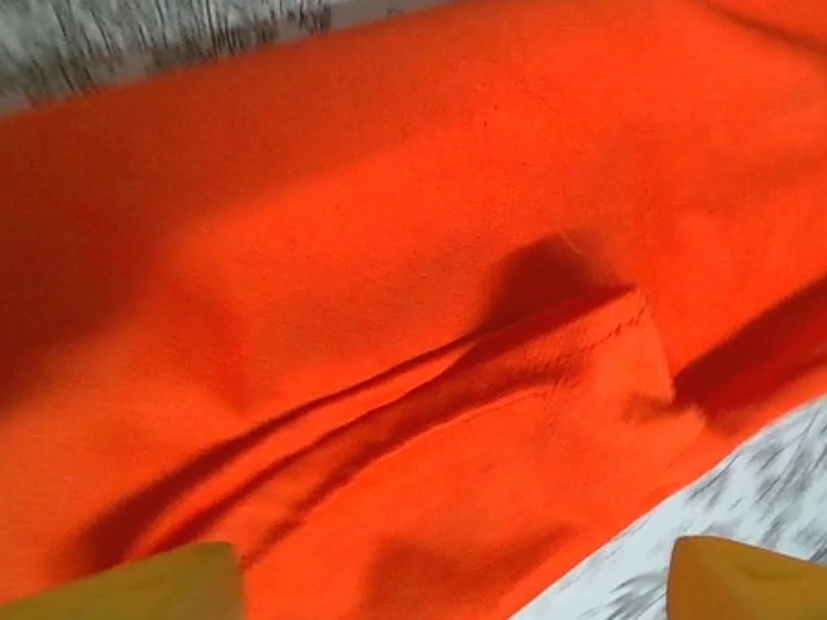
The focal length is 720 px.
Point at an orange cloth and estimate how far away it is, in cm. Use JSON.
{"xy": [392, 304], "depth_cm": 16.8}
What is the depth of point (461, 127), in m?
0.17
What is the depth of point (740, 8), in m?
0.22
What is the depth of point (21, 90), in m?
0.14
